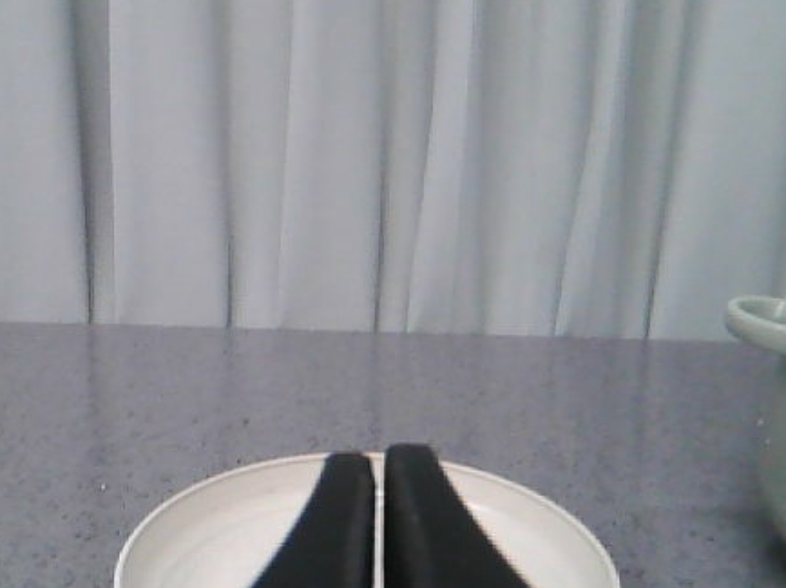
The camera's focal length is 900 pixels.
### Is 160 mm more than the distance from the fingertips to the white plate at column 194, row 556?
no

